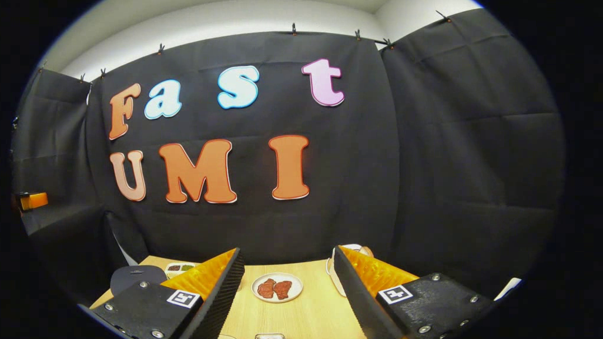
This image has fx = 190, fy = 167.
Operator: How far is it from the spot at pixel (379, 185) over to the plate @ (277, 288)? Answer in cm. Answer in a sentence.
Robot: The distance from the spot at pixel (379, 185) to the plate @ (277, 288) is 70.7 centimeters.
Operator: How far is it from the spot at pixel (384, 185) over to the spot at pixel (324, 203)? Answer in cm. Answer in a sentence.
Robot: The distance from the spot at pixel (384, 185) to the spot at pixel (324, 203) is 32.8 centimeters.
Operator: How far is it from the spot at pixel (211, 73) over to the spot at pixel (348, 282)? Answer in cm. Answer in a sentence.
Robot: The distance from the spot at pixel (211, 73) to the spot at pixel (348, 282) is 96.0 centimeters.
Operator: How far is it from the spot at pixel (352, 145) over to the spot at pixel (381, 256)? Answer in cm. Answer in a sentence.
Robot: The distance from the spot at pixel (352, 145) to the spot at pixel (381, 256) is 74.9 centimeters.
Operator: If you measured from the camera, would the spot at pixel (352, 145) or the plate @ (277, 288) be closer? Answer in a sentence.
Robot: Between the plate @ (277, 288) and the spot at pixel (352, 145), the nearer to the camera turns out to be the plate @ (277, 288).
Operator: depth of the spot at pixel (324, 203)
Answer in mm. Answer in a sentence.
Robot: Relative to the camera, the spot at pixel (324, 203) sits at a depth of 849 millimeters.
